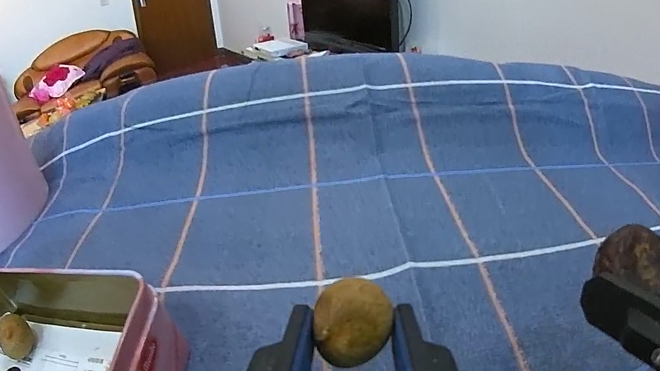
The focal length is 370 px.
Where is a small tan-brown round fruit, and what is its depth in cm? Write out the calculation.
Position in the image: (354, 312)
Opposite edges: (353, 277), (353, 366)
Size in pixels = 366 - 277 = 89 px
True size ~ 2.7 cm
Depth = focal length * true size / size in pixels = 370 * 2.7 / 89 = 11.2 cm
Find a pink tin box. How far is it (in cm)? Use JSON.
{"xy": [96, 323], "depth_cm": 16.7}
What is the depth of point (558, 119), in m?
0.293
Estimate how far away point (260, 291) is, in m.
0.189
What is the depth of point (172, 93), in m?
0.298
